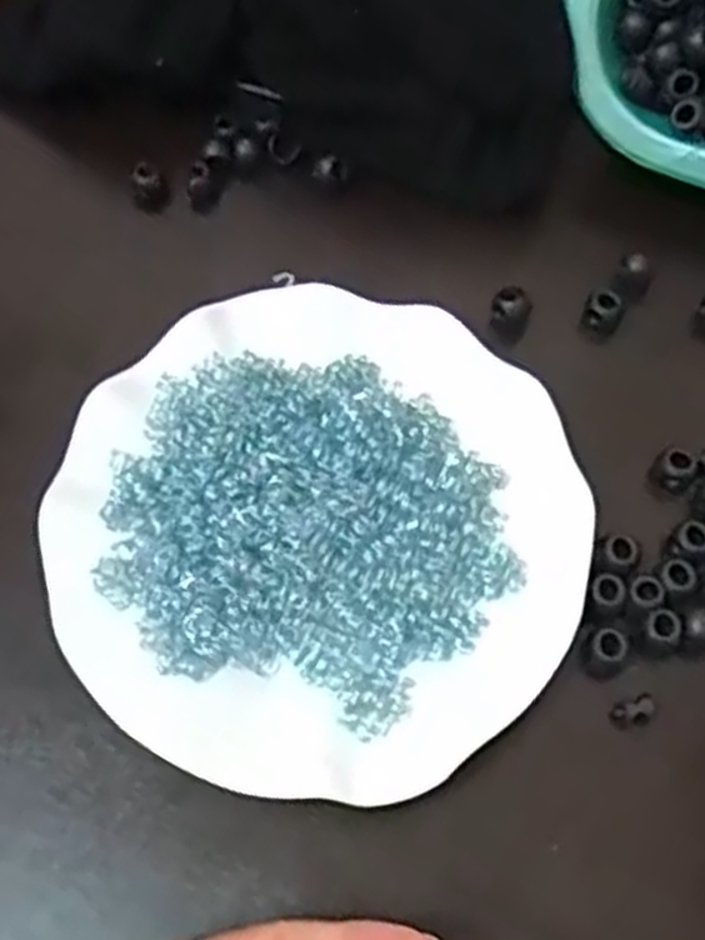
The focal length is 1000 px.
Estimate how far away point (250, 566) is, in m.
0.348
